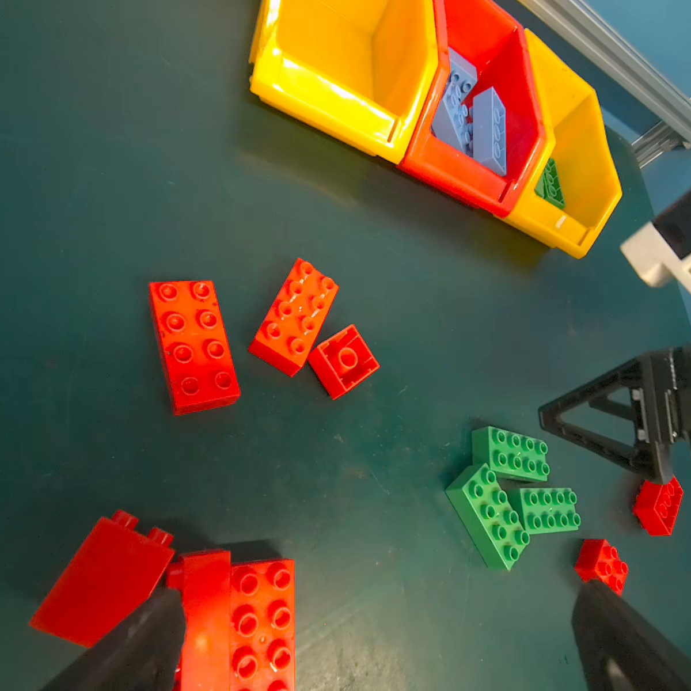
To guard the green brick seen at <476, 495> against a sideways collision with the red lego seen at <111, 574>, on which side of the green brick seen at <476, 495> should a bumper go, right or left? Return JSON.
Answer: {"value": "left"}
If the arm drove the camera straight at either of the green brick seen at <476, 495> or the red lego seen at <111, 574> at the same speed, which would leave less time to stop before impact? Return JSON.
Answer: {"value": "the red lego"}
